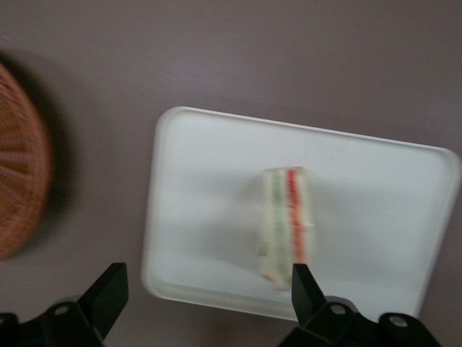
the basket at 19,191 sideways correction ... 27.4 cm left
